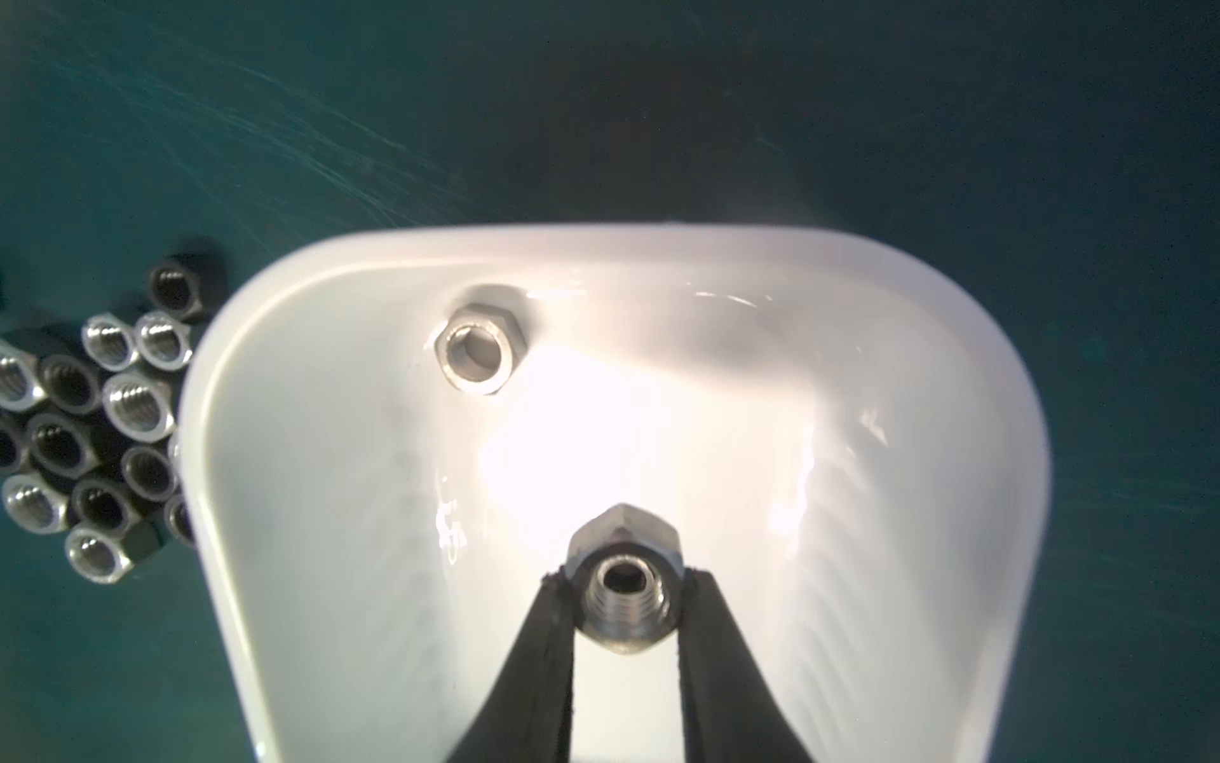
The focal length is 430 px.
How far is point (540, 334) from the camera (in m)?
0.14
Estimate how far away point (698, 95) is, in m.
0.12
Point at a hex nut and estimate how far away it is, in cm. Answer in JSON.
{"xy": [480, 343], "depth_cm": 13.1}
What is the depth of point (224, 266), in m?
0.14
